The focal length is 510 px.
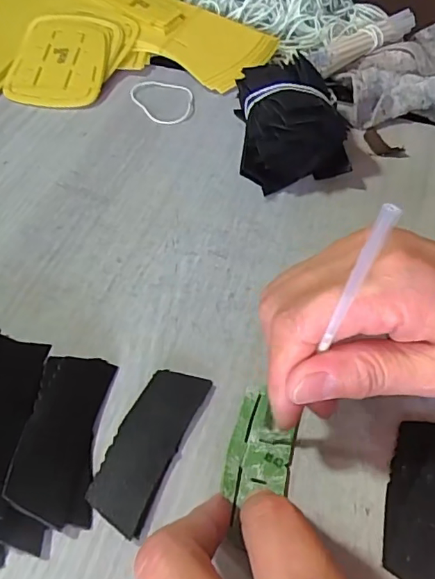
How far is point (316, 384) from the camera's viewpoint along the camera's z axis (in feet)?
0.595

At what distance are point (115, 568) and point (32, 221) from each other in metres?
0.201

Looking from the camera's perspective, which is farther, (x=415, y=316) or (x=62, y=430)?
(x=62, y=430)

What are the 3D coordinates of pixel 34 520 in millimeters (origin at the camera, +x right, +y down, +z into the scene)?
(-71, 90, 202)

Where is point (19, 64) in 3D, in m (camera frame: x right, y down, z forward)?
(-0.152, -0.174, 0.399)

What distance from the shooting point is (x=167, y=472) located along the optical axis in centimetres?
22.0

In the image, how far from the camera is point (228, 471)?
0.218 meters

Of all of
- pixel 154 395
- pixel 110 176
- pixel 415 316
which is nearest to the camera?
pixel 415 316

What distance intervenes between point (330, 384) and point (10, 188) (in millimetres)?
246

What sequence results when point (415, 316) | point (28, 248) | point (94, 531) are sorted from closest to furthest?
point (415, 316) → point (94, 531) → point (28, 248)

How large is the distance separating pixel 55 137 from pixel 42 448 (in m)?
0.231

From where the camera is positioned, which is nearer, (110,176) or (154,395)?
(154,395)

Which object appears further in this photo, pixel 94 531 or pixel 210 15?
pixel 210 15

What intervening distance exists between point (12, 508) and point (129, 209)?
0.594 feet

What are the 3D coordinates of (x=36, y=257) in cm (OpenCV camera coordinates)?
(-10.3, -1.9, 29.5)

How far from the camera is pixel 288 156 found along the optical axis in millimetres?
315

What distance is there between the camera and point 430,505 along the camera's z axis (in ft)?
0.680

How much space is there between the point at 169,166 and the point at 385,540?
0.833 feet

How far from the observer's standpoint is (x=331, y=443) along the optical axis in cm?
22.9

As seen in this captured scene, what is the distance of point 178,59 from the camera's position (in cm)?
40.8

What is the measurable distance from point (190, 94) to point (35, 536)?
1.040ft

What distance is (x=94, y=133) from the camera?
36.8 cm

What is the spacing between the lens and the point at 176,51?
40.8cm
